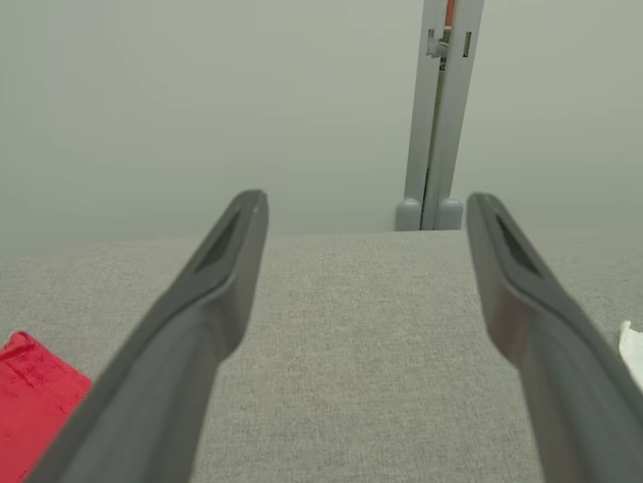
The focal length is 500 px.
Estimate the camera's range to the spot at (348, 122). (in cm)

70.3

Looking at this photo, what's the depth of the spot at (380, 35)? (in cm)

63.1

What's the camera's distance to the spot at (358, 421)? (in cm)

30.2

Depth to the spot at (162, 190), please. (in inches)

29.4

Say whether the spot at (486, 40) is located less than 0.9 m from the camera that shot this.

yes

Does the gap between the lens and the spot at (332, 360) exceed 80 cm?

no

